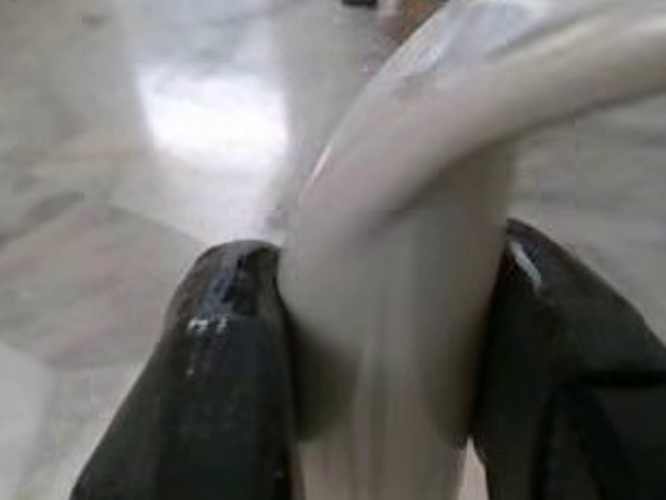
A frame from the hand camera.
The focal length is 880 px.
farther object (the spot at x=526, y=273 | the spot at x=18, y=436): the spot at x=18, y=436
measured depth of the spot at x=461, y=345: 0.082 metres
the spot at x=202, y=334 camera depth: 0.070 metres
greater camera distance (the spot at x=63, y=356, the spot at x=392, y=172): the spot at x=63, y=356
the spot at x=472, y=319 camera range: 0.081 metres
